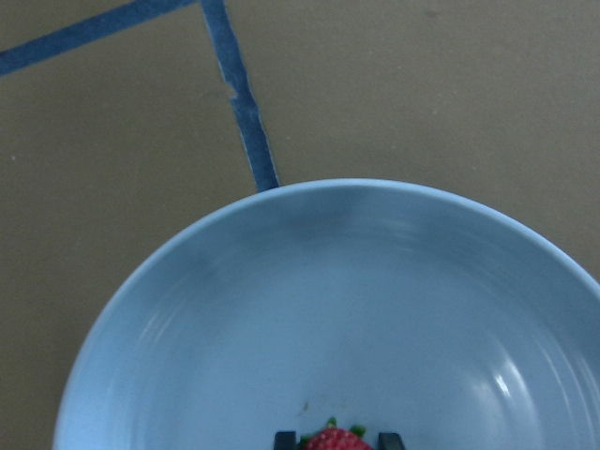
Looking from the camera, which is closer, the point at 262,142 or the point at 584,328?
the point at 584,328

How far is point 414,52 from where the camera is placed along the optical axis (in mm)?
162

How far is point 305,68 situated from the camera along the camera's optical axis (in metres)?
0.166

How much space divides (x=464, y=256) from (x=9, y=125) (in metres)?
0.184

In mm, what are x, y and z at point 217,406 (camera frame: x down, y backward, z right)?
(67, -160, -31)

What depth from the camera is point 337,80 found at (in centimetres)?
16.4

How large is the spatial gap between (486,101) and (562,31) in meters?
0.037

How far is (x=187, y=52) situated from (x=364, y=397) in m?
0.147

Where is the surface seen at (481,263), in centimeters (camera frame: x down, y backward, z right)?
(1.4, -14.6, 6.1)

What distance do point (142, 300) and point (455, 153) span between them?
12.2 cm

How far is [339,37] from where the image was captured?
16.5 cm

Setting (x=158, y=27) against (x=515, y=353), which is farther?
(x=158, y=27)

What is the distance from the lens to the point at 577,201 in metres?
0.153

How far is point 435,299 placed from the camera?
153 millimetres

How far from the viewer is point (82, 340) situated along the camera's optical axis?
6.74 inches

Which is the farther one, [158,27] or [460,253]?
[158,27]

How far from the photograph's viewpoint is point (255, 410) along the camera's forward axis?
159 millimetres

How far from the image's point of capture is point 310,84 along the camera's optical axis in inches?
6.50

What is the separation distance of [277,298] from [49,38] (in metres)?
0.140

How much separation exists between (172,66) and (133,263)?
0.079 meters

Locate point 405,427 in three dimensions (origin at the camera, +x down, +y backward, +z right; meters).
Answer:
(0.073, -0.154, 0.037)
